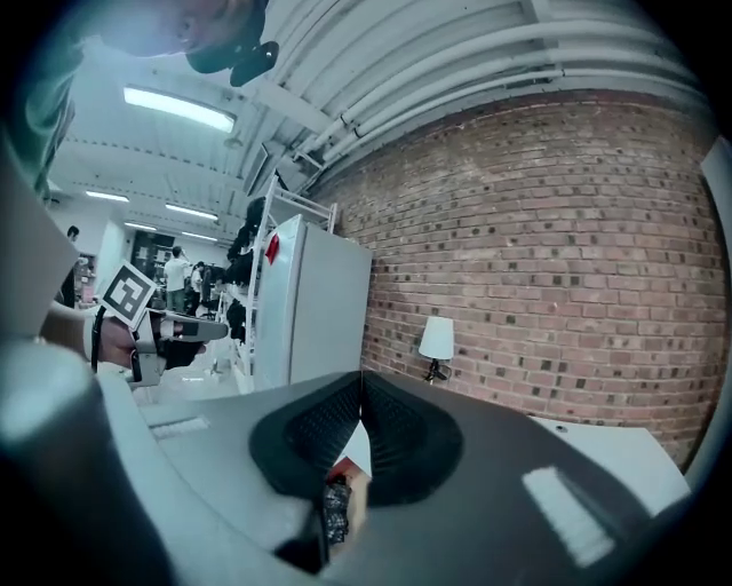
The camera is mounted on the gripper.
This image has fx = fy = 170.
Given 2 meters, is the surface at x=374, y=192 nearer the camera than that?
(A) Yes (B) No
(A) Yes

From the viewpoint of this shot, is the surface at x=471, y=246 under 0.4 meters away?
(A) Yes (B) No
(B) No

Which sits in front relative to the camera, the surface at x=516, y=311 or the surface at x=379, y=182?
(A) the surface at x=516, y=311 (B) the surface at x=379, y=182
(A) the surface at x=516, y=311

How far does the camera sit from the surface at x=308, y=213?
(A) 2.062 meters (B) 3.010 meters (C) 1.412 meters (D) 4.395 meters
(C) 1.412 meters

